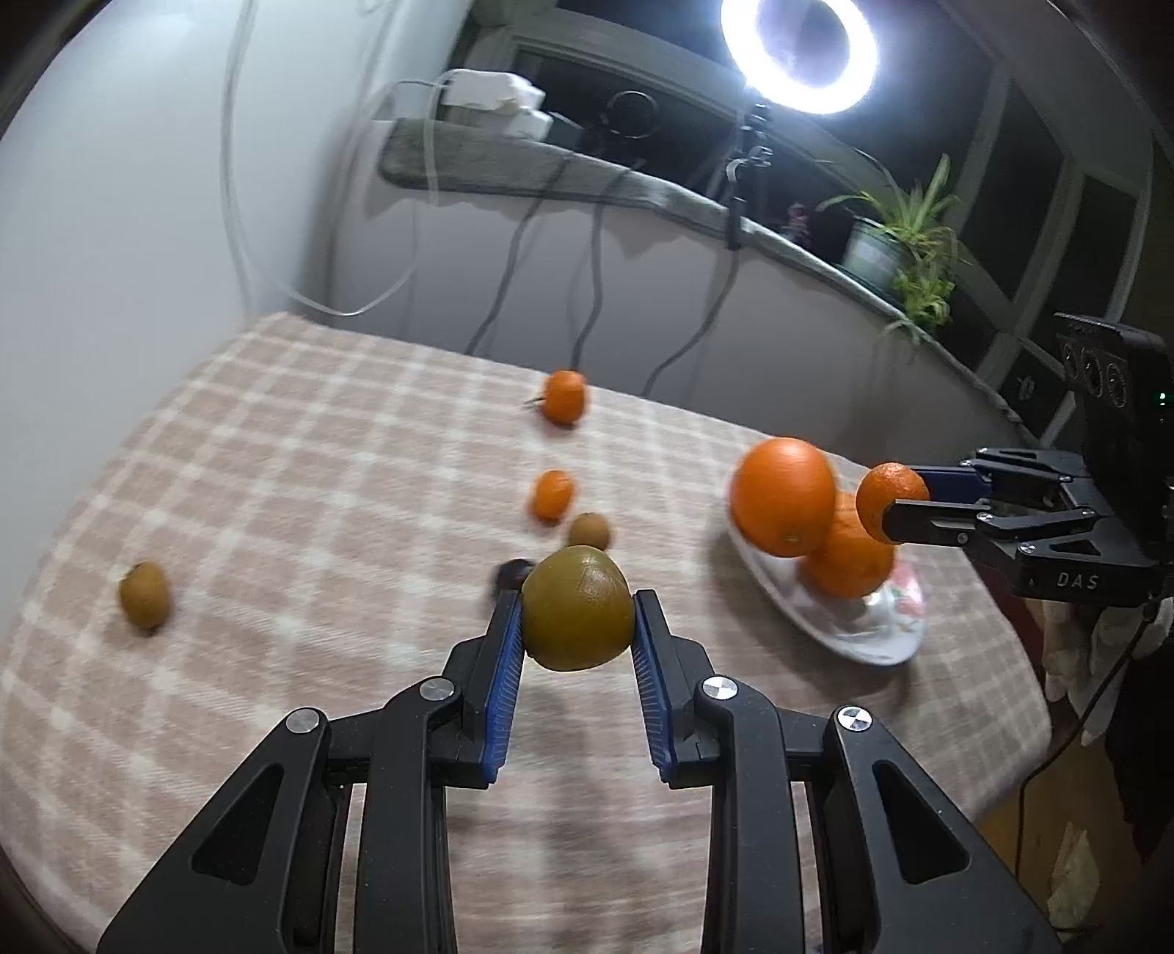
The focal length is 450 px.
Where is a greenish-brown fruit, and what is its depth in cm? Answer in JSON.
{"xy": [578, 610], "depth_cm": 10.4}
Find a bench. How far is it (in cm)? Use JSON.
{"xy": [309, 456], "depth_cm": 22.2}
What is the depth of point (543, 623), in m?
0.105
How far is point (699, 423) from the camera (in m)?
0.402
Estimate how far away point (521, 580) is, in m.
0.188
